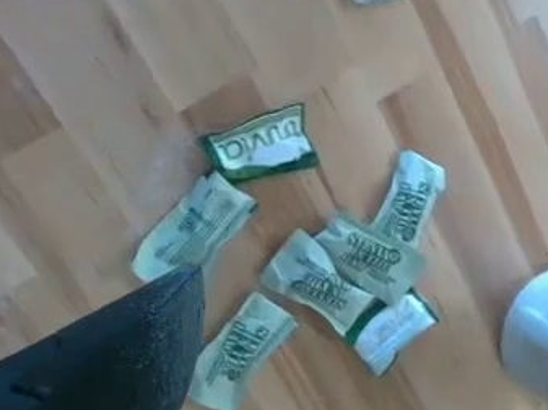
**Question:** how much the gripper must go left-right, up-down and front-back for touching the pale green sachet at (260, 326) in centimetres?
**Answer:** left 5.2 centimetres, down 10.0 centimetres, forward 13.1 centimetres

